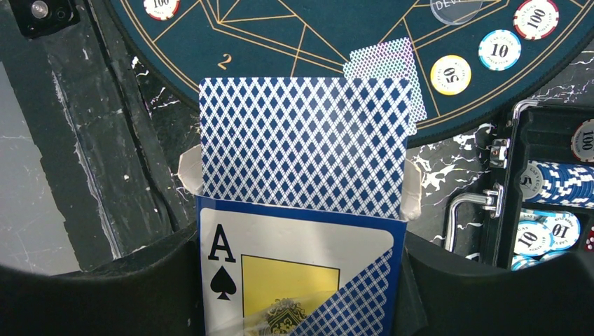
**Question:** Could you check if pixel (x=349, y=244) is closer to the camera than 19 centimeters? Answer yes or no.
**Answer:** Yes

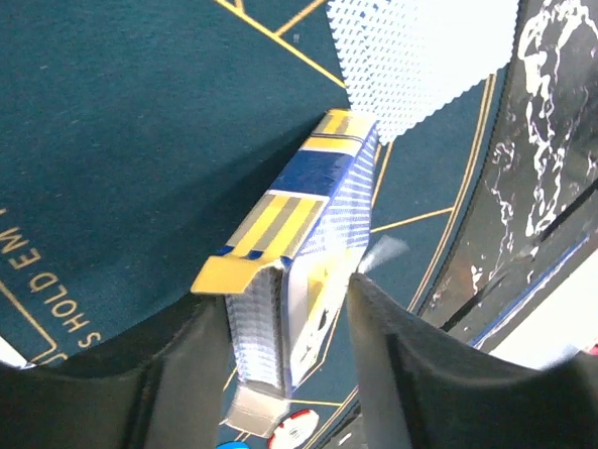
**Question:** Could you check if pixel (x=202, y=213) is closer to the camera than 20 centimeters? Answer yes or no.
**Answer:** Yes

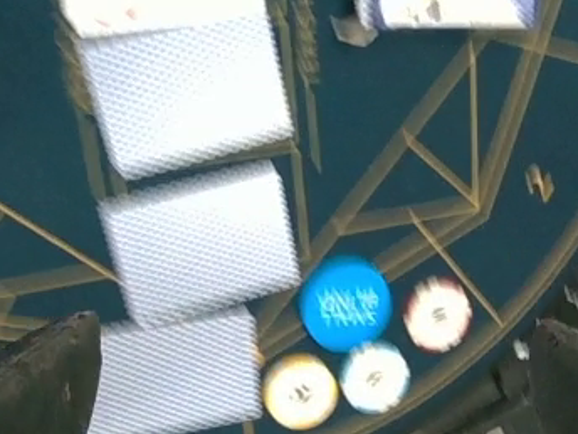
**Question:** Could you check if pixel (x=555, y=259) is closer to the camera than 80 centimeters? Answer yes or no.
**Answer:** Yes

